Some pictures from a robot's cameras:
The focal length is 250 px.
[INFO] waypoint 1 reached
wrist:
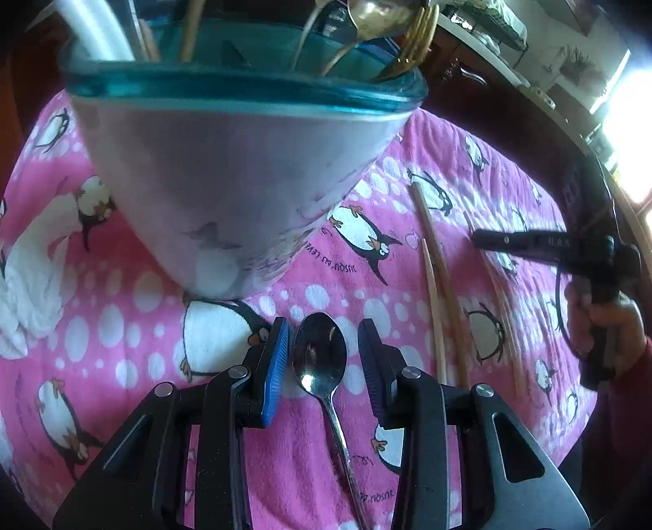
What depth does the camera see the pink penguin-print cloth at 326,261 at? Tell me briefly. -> I'd estimate 15.4 centimetres.
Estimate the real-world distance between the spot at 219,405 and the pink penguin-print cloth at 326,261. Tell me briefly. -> The distance is about 10.7 centimetres.
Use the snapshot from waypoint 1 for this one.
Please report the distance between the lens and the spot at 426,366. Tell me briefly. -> About 13.9 centimetres from the camera.
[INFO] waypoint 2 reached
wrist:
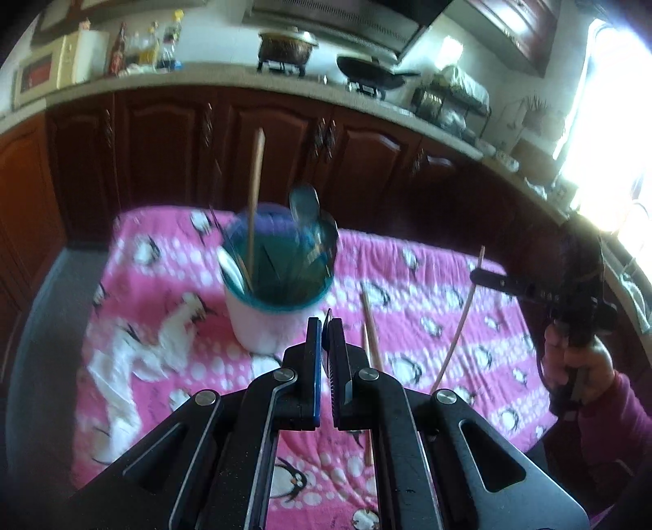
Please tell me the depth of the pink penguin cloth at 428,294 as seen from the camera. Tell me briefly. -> It's roughly 46.6 centimetres from the lens.
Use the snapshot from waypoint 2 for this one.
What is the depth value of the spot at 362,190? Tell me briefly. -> Roughly 102.9 centimetres.
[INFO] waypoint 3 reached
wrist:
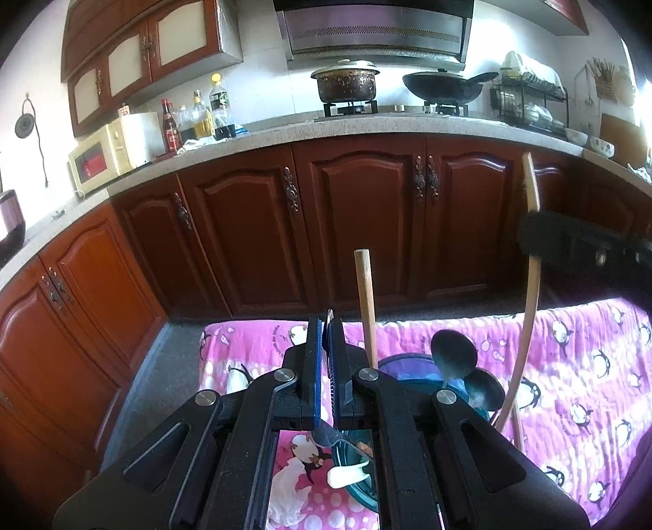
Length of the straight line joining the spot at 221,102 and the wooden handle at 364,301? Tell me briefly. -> Straight line: 95.3 centimetres.
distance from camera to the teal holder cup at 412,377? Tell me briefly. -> Its depth is about 16.6 centimetres.
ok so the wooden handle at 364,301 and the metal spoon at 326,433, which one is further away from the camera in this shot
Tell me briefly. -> The wooden handle is the more distant one.
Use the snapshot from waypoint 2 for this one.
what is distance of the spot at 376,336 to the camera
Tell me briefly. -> I'd say 35.8 centimetres.
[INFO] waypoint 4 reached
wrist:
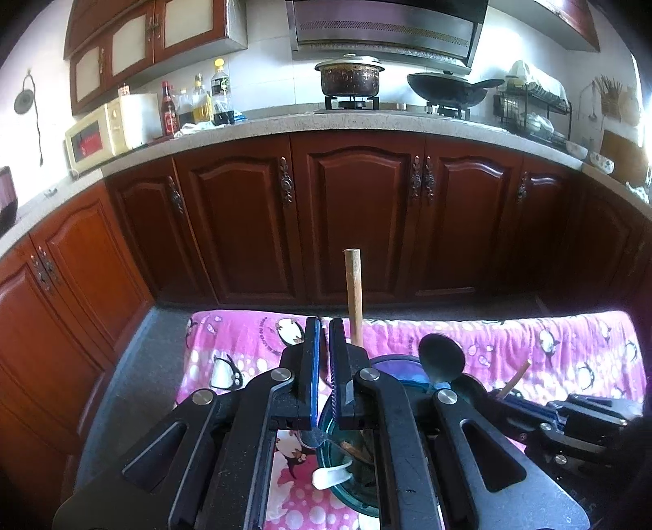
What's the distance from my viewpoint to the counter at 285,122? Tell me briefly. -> I'd estimate 61.3 centimetres.
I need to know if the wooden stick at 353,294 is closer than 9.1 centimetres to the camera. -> No.
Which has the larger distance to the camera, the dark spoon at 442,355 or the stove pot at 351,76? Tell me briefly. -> The stove pot lies farther out.
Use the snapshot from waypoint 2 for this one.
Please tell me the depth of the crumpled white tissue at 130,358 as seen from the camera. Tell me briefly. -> Roughly 20.2 centimetres.
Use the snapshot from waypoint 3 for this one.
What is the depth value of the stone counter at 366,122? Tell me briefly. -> I'd estimate 60.9 centimetres.
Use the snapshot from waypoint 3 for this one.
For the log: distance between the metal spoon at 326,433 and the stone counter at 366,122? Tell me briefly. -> 70.6 centimetres
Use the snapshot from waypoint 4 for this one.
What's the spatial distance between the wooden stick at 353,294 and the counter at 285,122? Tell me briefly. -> Just about 63.0 centimetres.
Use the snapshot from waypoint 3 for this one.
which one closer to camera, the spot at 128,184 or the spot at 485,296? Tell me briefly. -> I'd say the spot at 128,184.
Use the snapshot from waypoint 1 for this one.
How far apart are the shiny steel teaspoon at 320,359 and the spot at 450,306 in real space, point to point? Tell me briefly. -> I'd say 11.0 centimetres.
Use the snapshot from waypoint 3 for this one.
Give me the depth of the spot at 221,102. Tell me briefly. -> It's roughly 73.9 centimetres from the lens.
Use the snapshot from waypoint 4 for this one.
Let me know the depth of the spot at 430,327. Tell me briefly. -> It's about 29.8 centimetres away.
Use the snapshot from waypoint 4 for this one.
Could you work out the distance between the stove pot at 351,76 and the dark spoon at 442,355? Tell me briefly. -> Estimated: 86.9 centimetres.
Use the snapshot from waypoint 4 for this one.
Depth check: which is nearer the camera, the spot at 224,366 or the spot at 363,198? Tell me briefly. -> The spot at 224,366, by the look of it.
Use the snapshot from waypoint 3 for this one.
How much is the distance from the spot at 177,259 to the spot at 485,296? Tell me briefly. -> Approximately 135.5 centimetres.
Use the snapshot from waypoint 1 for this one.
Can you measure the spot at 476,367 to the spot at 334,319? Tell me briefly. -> Estimated: 11.7 centimetres.
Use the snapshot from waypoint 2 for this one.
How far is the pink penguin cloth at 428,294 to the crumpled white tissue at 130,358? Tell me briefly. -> ~50.0 centimetres
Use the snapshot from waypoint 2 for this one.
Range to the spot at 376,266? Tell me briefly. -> The camera is 44.8 centimetres from the spot at 376,266.
